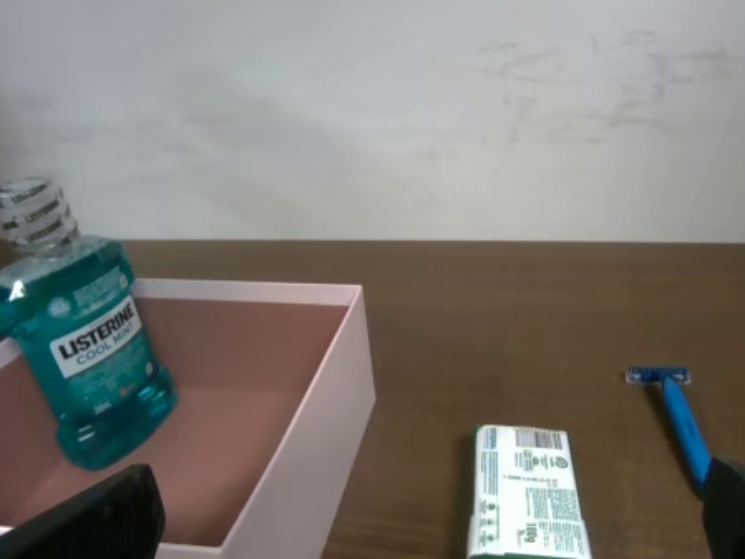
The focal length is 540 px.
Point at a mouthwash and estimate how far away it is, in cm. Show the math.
Pixel: (80, 359)
Edge pixels: (7, 183), (139, 445)
Size in pixels = √((139 − 7)² + (445 − 183)²) = 293 px
True size ≈ 17.4 cm
Distance from the camera = focal length × true size / size in pixels = 540 × 17.4 / 293 = 32.1 cm
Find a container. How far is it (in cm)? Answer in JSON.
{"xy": [314, 440], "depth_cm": 26.2}
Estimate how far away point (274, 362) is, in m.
0.382
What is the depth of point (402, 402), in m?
0.382
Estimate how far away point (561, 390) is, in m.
0.385
